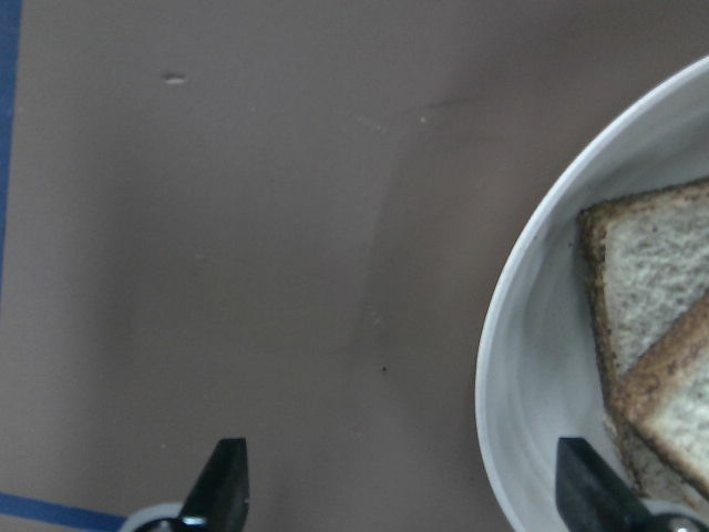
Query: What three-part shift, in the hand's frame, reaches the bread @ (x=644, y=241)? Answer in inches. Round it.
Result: right by 3 / up by 3 / back by 0
